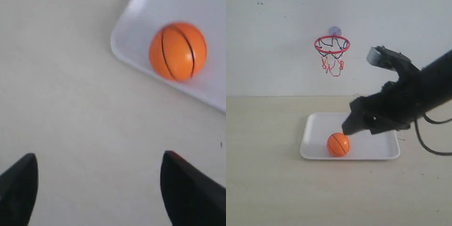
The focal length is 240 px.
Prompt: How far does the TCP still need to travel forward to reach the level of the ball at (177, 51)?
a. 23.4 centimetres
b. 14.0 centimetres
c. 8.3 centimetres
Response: b. 14.0 centimetres

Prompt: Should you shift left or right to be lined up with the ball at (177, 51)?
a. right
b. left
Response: a. right

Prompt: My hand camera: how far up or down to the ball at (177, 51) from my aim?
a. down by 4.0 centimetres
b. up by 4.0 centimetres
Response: b. up by 4.0 centimetres

